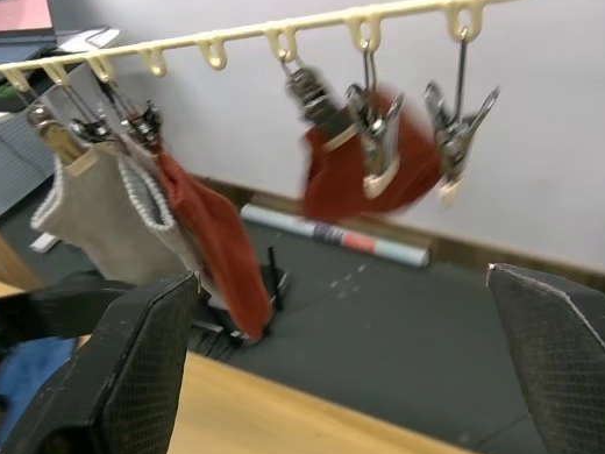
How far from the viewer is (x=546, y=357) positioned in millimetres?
81

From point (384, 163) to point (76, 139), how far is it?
17.7 centimetres

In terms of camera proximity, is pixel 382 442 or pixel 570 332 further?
pixel 382 442

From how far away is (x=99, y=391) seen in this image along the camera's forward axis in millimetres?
61

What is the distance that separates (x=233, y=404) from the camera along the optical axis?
1.136ft

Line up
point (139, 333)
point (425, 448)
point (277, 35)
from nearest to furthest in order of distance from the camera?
1. point (139, 333)
2. point (277, 35)
3. point (425, 448)

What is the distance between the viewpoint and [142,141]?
0.263 m

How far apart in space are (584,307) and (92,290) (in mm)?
184

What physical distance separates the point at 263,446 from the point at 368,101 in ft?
0.814

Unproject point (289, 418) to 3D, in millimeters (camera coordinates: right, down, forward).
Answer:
(-10, 140, 329)

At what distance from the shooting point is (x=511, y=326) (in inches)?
3.80

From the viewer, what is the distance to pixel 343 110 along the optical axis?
22.4 cm

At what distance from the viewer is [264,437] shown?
0.324 metres

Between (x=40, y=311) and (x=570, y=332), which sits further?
(x=40, y=311)

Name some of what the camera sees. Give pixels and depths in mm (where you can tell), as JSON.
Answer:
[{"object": "rust-red sock", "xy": [219, 254]}, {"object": "light grey sock", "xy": [107, 220], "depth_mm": 298}]

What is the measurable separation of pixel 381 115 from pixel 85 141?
0.172 meters

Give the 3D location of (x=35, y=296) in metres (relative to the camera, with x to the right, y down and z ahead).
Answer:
(-0.115, 0.030, 0.194)

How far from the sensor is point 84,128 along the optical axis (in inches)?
10.22
